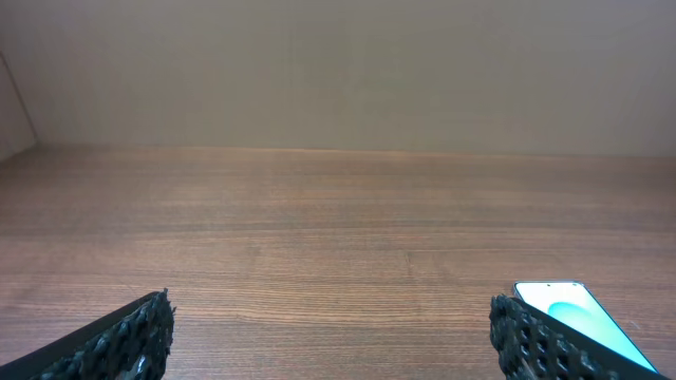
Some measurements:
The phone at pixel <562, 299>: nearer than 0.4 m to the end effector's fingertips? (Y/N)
Y

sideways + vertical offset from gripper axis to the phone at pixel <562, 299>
0.209 m right and 0.158 m down

